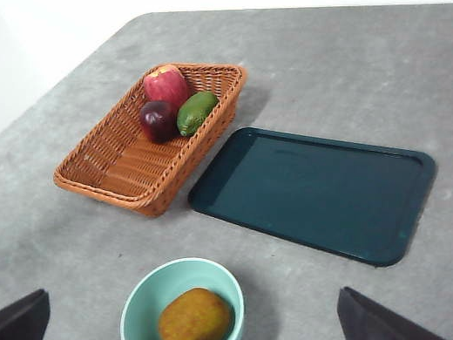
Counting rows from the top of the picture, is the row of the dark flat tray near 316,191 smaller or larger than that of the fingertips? Smaller
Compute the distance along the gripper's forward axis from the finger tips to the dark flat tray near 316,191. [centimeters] 34.5 centimetres
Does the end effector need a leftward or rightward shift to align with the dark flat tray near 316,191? Right
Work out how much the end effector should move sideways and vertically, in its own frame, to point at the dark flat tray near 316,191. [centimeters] Right 14.9 centimetres and down 8.3 centimetres
